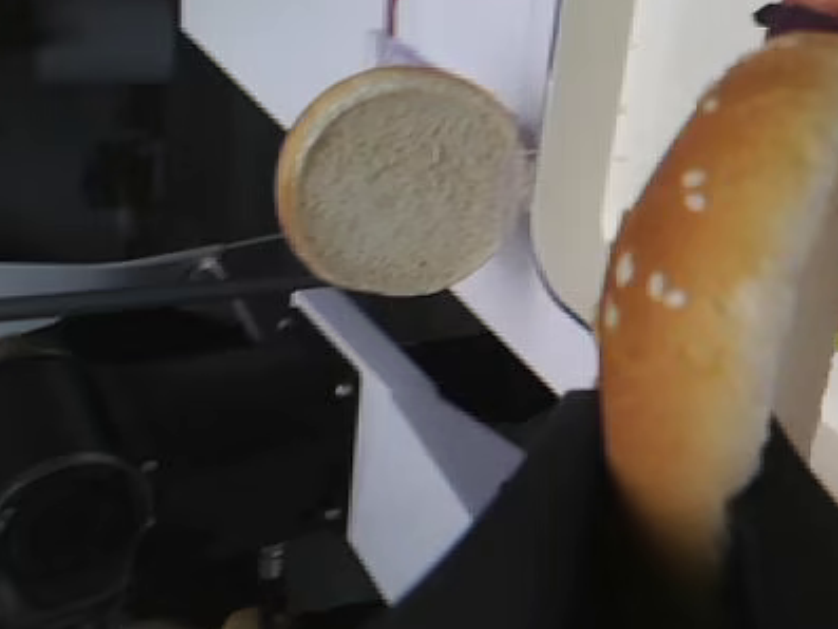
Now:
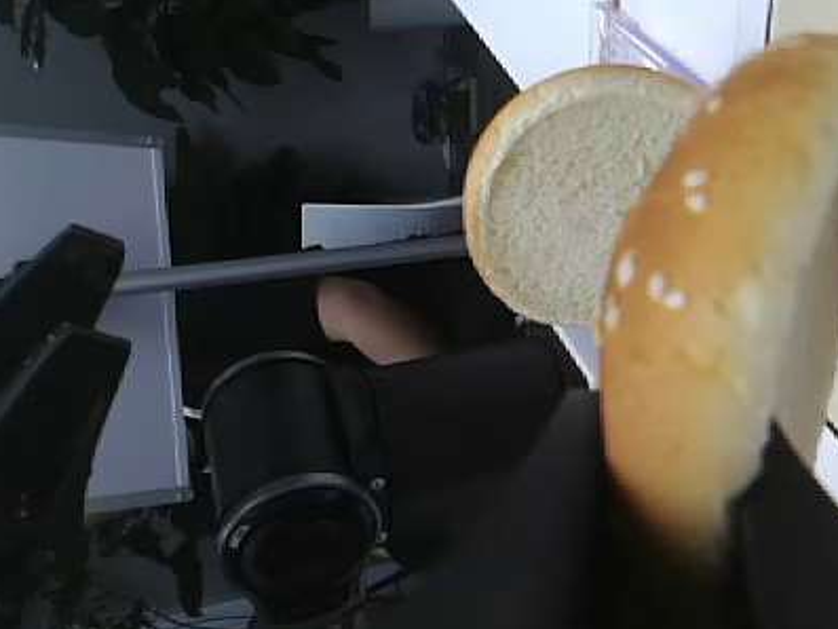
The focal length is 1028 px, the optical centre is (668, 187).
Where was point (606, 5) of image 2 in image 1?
[381, 32]
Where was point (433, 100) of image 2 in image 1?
[109, 164]
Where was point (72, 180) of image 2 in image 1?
out of view
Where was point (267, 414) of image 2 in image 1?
[24, 414]
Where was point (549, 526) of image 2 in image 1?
on the gripper
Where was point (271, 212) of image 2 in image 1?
out of view
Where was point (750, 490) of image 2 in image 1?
on the gripper
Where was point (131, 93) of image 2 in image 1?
out of view
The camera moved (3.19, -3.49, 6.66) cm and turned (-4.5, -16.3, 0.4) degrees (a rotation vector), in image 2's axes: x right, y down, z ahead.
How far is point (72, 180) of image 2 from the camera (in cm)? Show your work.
Same point in image 1: out of view, so can't triangulate
Estimated depth ≈ 111.1 cm
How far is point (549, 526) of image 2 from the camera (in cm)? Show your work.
Same point in image 1: it moves with the camera, so can't triangulate
Estimated depth ≈ 8.6 cm
